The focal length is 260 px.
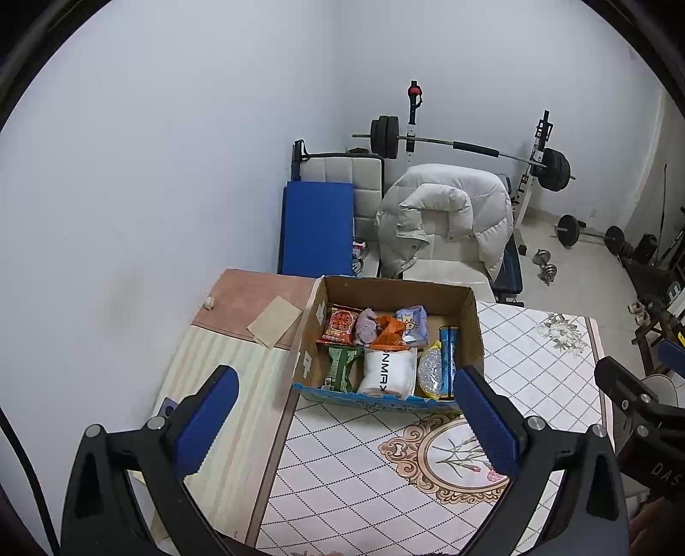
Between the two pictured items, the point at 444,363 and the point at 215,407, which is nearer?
the point at 215,407

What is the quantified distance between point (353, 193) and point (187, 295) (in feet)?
2.599

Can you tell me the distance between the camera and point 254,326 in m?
0.660

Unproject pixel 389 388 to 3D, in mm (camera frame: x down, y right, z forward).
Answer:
(188, 87, 474)

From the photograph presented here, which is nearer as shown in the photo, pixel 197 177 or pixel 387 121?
pixel 197 177

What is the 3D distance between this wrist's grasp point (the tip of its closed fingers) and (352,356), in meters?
0.413

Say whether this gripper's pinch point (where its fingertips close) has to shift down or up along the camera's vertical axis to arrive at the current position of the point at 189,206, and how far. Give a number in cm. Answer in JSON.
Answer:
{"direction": "up", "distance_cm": 26.2}

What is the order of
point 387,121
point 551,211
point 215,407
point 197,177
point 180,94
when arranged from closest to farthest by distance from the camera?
point 215,407 < point 180,94 < point 197,177 < point 387,121 < point 551,211

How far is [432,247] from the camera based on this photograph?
113.5 centimetres

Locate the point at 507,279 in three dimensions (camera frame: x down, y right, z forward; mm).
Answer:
(-74, 1105, 1535)

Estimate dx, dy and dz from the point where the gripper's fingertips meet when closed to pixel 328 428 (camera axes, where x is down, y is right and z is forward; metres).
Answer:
(0.248, -0.032, 0.355)

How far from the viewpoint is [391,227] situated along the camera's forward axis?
1.057 m

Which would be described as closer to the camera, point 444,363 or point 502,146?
point 444,363

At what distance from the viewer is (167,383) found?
553mm

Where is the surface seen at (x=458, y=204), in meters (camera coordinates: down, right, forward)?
(-0.347, 0.462, 0.952)

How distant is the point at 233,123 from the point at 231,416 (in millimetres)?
844

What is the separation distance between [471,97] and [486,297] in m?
1.644

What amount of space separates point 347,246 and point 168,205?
739mm

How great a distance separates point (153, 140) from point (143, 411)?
67.7 centimetres

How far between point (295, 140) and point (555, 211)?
8.492 feet

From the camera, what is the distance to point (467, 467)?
0.400 metres

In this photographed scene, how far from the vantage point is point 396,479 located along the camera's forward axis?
406 mm

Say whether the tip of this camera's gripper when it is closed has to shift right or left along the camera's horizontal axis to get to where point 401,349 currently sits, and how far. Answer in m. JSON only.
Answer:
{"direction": "right", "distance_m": 0.122}

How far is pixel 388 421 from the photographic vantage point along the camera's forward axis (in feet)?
1.596

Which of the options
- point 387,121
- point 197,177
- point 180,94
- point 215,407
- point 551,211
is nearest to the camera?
point 215,407

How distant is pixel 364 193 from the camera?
1.128 meters

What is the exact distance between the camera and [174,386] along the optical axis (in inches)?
21.61
